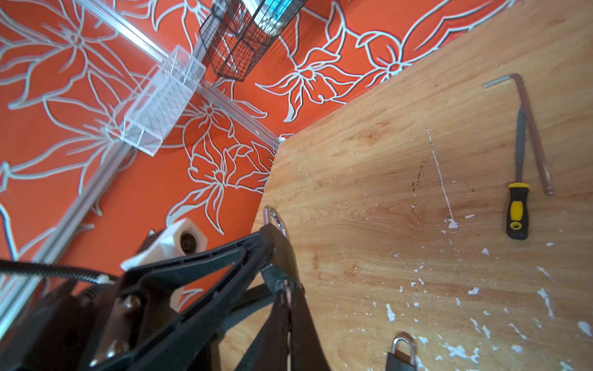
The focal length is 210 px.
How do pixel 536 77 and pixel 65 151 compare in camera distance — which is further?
pixel 65 151

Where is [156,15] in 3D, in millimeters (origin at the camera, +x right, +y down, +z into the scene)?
(-387, -440, 555)

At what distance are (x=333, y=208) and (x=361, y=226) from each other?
88 mm

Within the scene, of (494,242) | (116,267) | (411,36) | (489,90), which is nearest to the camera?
(494,242)

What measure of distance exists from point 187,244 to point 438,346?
0.956ft

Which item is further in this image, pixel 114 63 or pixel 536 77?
pixel 114 63

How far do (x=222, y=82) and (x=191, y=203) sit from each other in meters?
0.397

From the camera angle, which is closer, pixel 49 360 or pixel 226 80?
pixel 49 360

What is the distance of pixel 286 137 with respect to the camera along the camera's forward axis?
0.868 metres

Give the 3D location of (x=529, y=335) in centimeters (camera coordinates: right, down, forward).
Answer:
(21.6, 13.0, 20.7)

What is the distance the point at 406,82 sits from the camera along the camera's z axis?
1.545ft

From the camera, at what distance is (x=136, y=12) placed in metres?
0.560

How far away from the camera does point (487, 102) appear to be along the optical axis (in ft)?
1.061

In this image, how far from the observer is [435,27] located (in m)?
0.438

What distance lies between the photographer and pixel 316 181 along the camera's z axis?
0.556m

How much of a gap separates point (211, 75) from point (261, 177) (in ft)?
1.251

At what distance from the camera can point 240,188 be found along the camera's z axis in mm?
770

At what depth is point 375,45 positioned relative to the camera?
0.495 meters

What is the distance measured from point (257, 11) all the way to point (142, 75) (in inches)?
19.64

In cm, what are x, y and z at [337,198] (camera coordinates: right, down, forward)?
(9.1, 2.7, 47.2)

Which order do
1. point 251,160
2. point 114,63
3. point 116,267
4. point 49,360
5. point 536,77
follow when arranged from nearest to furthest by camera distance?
point 49,360
point 536,77
point 116,267
point 114,63
point 251,160

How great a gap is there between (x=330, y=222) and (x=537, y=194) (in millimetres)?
296

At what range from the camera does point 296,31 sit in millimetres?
512
